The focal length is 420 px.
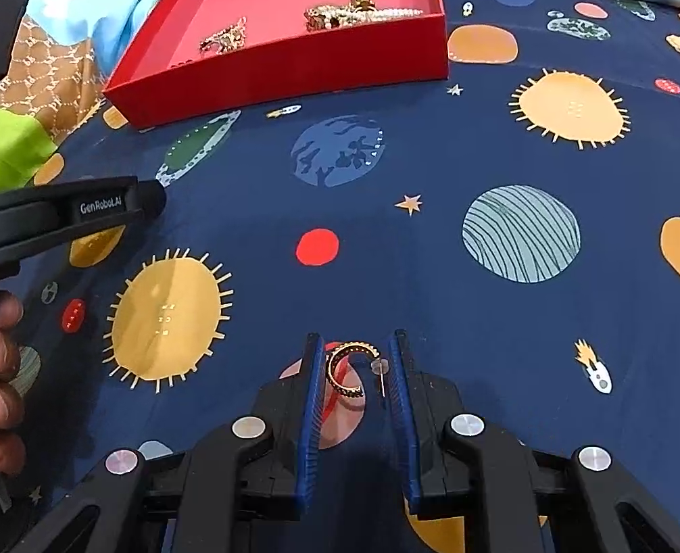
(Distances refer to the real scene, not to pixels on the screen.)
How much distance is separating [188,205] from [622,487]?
0.733ft

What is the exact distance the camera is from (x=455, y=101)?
213 millimetres

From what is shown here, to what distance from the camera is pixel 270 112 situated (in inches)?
9.72

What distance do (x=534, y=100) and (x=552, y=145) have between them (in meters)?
0.040

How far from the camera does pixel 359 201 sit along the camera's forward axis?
0.189 metres

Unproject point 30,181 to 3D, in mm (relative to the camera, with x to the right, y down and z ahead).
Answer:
(-286, -80, 300)

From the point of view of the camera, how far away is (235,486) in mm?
66

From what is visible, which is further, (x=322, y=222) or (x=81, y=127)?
(x=81, y=127)

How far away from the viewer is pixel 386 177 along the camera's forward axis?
7.60 inches

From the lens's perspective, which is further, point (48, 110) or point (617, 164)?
point (48, 110)

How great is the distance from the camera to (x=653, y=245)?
0.139m

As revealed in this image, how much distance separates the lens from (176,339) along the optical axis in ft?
0.565

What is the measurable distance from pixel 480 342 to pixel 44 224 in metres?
0.148

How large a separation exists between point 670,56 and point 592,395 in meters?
0.270

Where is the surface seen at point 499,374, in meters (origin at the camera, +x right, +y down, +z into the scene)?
(0.054, 0.034, 0.133)

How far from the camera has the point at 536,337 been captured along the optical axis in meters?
0.136

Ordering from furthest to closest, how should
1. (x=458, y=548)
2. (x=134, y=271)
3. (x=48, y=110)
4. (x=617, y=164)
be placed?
(x=48, y=110) > (x=134, y=271) > (x=617, y=164) > (x=458, y=548)
